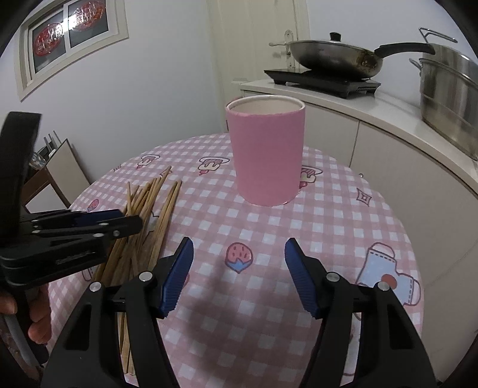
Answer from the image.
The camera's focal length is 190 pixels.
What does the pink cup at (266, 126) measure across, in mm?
71 millimetres.

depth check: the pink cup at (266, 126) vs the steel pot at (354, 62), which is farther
The steel pot.

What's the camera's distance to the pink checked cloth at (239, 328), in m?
0.12 metres.

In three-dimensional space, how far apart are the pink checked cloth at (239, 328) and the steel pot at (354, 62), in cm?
57 centimetres.

